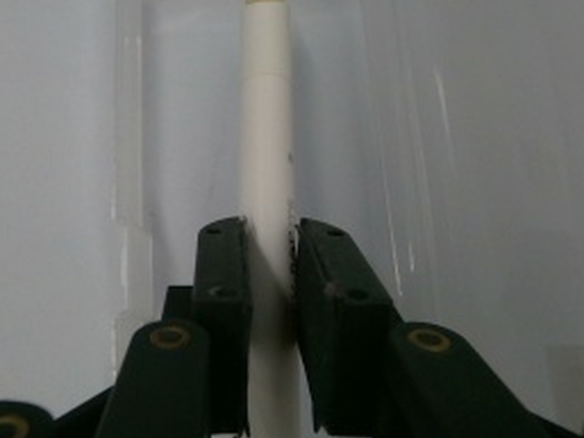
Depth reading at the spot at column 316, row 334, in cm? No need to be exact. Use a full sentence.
From the viewpoint of this photo, the spot at column 316, row 334 is 8cm away.
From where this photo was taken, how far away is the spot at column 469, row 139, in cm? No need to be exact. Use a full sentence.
The spot at column 469, row 139 is at a depth of 14cm.
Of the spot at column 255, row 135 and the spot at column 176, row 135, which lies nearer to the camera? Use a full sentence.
When the spot at column 255, row 135 and the spot at column 176, row 135 are compared by distance to the camera, the closer is the spot at column 255, row 135.
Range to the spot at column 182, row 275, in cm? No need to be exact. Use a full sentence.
The z-distance from the camera to the spot at column 182, row 275 is 13cm.
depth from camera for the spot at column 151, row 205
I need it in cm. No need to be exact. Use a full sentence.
The distance from the camera to the spot at column 151, row 205 is 13cm.
